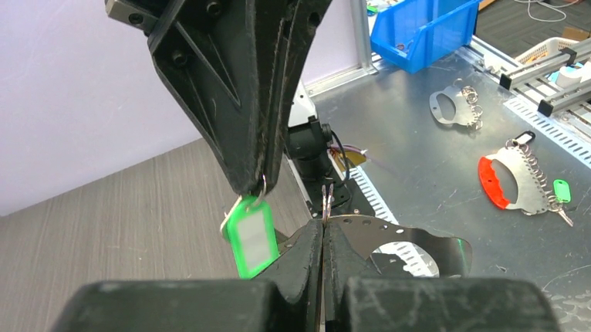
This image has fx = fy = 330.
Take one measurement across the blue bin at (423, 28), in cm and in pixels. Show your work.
Real size ≈ 25.4 cm
Opposite edges: (371, 36), (471, 36)
Size in the image = 471 − 371 = 100 px
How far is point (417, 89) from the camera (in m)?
0.79
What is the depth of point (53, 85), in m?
0.67
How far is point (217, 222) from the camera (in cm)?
65.1
